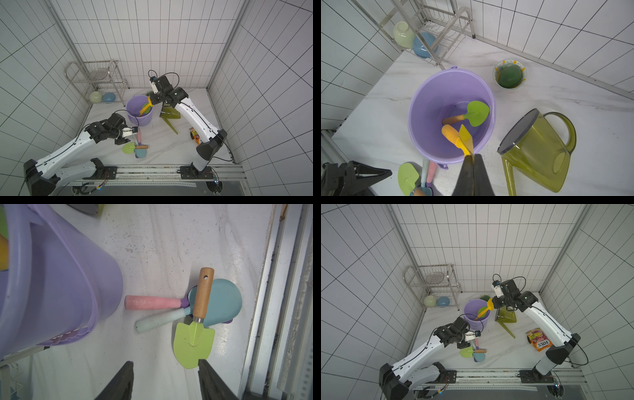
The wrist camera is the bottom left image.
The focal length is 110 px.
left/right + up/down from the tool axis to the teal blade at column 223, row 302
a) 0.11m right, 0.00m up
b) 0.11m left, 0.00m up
a
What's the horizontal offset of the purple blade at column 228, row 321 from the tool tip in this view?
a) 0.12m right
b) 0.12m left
a
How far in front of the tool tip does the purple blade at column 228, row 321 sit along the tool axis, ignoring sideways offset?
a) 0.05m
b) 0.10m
b
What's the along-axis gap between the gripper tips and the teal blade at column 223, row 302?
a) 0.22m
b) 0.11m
b
